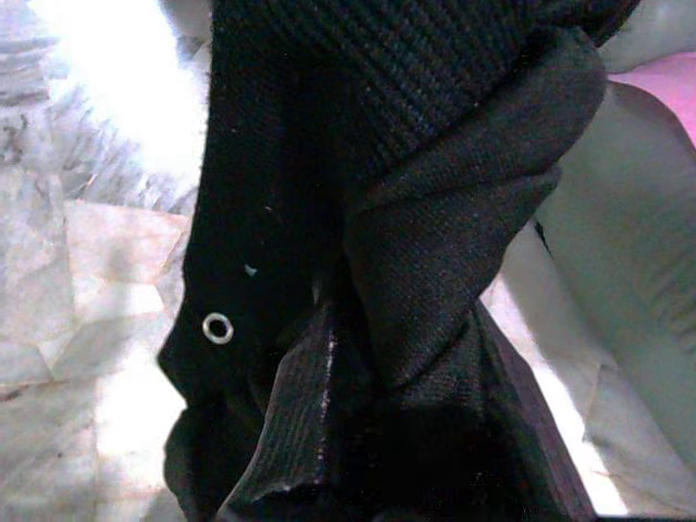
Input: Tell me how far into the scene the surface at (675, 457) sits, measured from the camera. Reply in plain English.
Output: It's 78.0 cm away.
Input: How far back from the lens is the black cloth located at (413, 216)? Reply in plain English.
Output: 5.9 cm, roughly.
